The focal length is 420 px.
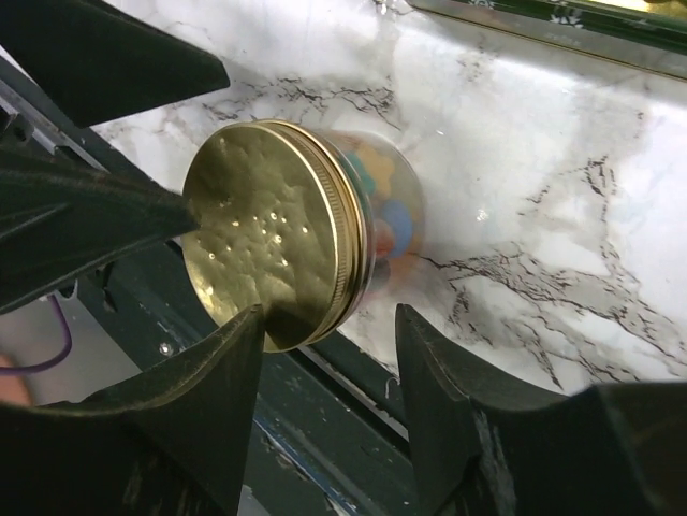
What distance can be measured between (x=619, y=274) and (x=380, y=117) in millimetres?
112

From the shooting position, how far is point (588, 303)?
0.15m

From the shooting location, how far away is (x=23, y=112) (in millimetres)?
386

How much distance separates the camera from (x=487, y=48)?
0.506ft

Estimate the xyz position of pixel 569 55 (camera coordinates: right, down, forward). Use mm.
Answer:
(75, -69, 141)

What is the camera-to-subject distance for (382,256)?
0.543 feet

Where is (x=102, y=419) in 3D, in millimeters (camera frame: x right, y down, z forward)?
(-28, 19, 49)

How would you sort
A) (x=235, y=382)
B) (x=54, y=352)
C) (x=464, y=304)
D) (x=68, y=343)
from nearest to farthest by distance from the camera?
(x=235, y=382), (x=464, y=304), (x=68, y=343), (x=54, y=352)

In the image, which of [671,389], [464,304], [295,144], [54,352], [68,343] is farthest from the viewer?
[54,352]

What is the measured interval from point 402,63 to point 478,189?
0.06 metres

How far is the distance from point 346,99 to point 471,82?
58mm

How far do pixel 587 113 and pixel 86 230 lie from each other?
0.548 feet

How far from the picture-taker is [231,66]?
0.23 meters

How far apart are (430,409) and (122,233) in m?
0.10

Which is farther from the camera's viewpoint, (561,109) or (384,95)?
(384,95)

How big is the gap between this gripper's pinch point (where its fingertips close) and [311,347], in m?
0.10

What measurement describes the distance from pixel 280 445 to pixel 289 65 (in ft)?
0.73

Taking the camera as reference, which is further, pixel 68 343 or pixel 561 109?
pixel 68 343

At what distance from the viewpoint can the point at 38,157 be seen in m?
0.11

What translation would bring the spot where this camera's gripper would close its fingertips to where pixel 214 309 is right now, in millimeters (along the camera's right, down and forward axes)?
(-47, 0, 19)

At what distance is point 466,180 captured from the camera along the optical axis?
16.9cm

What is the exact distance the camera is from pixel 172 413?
0.07 meters

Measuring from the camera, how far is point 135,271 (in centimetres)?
32.7

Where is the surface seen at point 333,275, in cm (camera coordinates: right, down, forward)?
(-0.4, 0.5, 13.1)

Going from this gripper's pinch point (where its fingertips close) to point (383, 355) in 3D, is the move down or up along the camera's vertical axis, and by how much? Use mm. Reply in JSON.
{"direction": "down", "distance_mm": 28}

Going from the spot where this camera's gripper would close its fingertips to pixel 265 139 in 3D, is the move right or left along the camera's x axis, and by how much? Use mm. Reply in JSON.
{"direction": "left", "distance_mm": 20}

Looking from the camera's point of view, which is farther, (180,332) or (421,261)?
(180,332)
